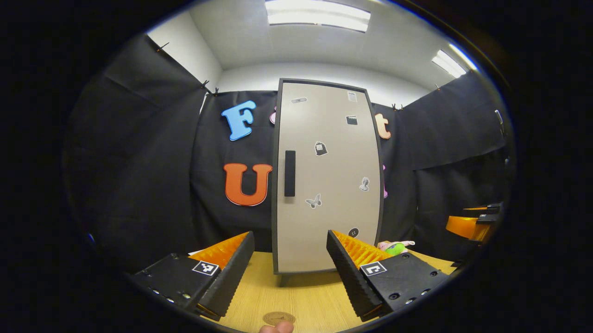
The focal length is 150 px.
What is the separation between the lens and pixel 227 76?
144.3cm

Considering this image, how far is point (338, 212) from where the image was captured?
17.24 inches

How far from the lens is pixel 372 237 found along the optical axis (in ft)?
1.403

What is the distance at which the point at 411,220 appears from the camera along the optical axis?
78.3 centimetres

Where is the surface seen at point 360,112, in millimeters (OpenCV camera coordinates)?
(252, -244, 496)

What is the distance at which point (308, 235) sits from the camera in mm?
421

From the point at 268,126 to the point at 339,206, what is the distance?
0.759 metres

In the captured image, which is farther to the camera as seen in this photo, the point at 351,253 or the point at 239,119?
the point at 239,119

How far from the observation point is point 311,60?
4.695 ft

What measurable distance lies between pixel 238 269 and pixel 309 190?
1.199 feet

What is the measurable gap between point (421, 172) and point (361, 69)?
1.648 meters

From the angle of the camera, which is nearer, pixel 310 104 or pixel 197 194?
pixel 310 104

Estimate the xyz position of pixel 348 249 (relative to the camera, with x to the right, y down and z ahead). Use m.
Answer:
(0.046, 0.080, 0.104)

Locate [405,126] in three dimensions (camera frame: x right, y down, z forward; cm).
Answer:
(89.0, -38.9, 91.4)

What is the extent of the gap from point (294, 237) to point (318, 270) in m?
0.191

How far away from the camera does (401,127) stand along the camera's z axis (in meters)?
0.924

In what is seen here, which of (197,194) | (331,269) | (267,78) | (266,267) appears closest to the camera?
(331,269)

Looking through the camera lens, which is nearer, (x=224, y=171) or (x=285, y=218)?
(x=285, y=218)

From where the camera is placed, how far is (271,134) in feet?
3.065

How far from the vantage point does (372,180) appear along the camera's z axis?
0.461 m

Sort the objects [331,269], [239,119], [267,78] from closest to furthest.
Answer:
[331,269] < [239,119] < [267,78]

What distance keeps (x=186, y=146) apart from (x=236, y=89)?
3.578ft

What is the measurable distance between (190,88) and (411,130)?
1687 millimetres
